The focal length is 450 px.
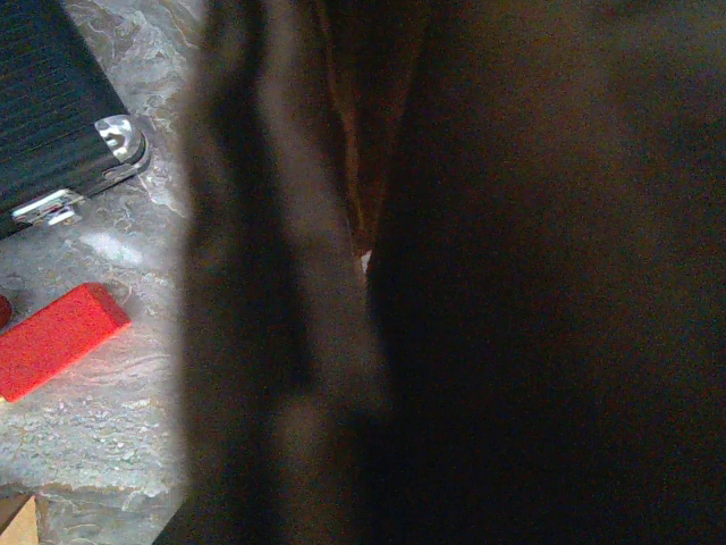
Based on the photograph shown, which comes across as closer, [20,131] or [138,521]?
[20,131]

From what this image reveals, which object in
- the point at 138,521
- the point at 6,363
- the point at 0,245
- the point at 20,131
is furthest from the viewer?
the point at 138,521

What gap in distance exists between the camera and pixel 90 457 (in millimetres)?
248

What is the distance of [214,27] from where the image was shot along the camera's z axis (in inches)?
10.47

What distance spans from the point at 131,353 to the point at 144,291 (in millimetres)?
37

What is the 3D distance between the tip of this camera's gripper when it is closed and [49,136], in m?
0.189

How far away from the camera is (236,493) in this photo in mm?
63

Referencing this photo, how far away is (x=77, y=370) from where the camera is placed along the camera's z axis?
246 millimetres

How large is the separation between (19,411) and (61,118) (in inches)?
6.33

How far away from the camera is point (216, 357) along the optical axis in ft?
0.878

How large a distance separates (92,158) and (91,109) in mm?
21

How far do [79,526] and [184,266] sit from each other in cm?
15.6

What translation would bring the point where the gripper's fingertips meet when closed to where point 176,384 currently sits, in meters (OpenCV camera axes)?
(-0.115, 0.031, 0.168)

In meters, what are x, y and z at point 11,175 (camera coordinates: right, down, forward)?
(-0.148, -0.041, 0.183)

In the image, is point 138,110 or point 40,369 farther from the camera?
point 138,110

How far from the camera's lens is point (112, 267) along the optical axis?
25.1 cm

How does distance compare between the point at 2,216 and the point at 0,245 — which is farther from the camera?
the point at 0,245

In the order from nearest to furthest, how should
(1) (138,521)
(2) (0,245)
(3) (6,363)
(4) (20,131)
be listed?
(4) (20,131), (3) (6,363), (2) (0,245), (1) (138,521)

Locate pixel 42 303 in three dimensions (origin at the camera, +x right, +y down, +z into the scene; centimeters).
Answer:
(-17.8, 1.7, 24.1)

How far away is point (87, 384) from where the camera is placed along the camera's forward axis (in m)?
0.248

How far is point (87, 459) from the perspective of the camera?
0.814 feet

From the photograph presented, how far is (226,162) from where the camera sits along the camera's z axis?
26.8cm

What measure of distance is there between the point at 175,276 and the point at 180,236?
0.024 m

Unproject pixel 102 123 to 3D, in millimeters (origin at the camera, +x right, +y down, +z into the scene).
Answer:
(-115, -65, 190)

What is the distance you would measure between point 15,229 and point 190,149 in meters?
0.097

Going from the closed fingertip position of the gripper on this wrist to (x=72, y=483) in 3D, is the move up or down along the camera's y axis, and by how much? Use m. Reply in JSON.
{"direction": "down", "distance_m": 0.082}
